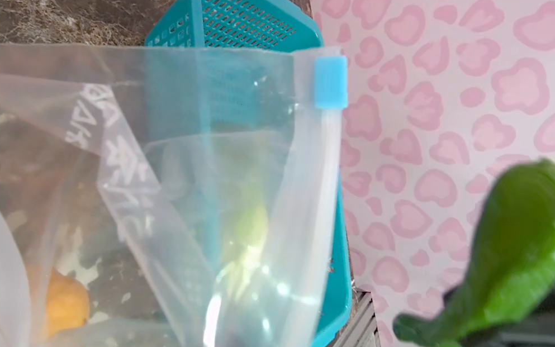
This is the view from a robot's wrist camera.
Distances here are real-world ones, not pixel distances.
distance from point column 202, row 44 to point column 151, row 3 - 5.8 inches
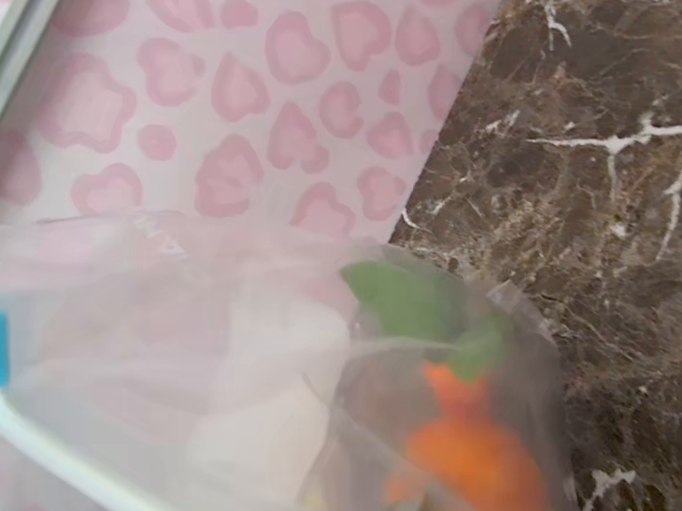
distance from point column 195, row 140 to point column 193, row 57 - 3.1 inches
